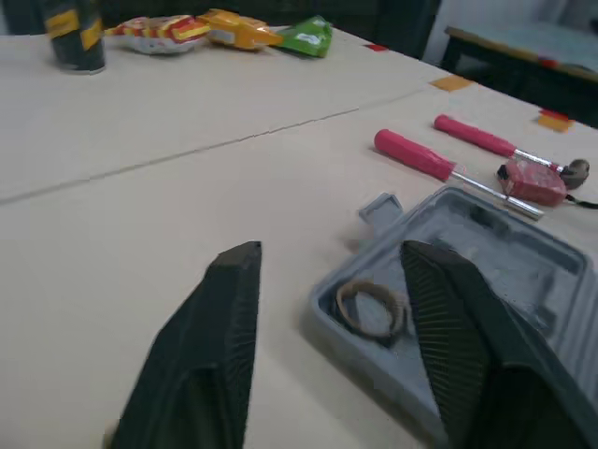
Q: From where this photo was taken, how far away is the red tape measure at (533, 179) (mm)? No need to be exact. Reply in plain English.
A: Roughly 365 millimeters.
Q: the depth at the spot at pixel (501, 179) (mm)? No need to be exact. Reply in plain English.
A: About 380 millimeters.
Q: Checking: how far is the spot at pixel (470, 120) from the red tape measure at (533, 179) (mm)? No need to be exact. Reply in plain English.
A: I get 189 millimeters.
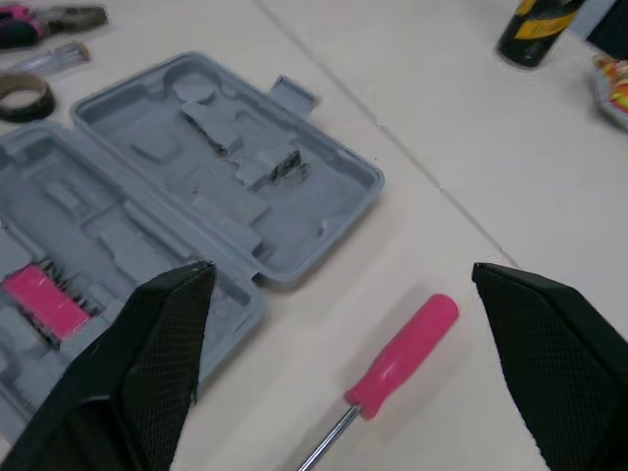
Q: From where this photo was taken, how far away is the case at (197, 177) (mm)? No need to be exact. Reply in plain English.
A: Roughly 257 millimeters.
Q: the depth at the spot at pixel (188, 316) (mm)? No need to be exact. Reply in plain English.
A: About 82 millimeters.
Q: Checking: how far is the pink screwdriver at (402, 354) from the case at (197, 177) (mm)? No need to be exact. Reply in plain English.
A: I get 171 millimeters.
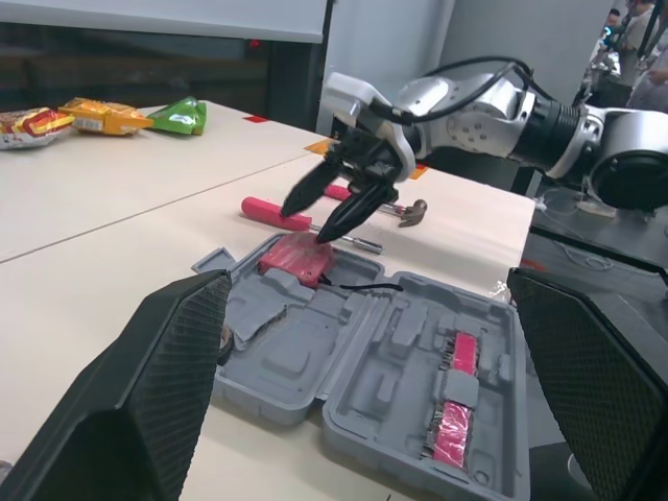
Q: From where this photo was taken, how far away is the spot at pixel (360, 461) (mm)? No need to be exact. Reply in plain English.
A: Roughly 231 millimeters.
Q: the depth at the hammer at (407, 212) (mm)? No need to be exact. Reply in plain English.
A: About 549 millimeters.
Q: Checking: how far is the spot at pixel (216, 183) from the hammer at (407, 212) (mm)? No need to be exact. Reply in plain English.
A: I get 260 millimeters.
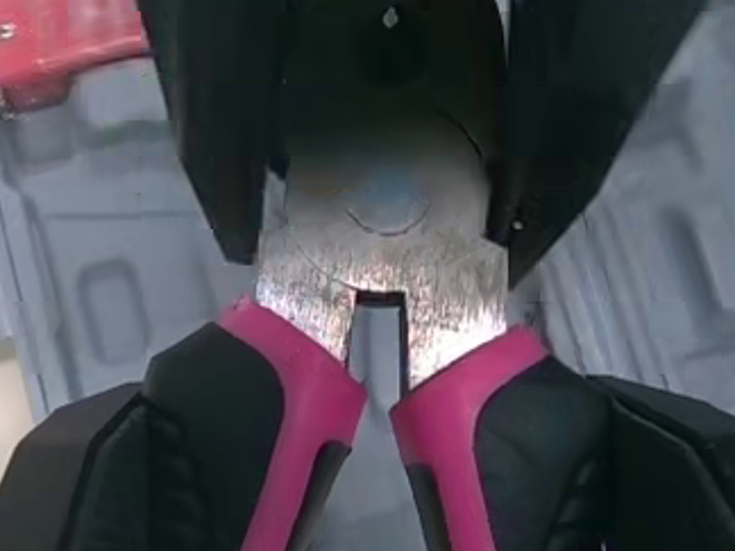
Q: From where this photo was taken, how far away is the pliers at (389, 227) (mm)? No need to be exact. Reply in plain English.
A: Roughly 92 millimeters.
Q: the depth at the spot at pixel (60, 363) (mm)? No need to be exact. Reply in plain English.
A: About 186 millimeters.
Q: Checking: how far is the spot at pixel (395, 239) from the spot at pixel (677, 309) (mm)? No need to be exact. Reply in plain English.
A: I get 133 millimeters.
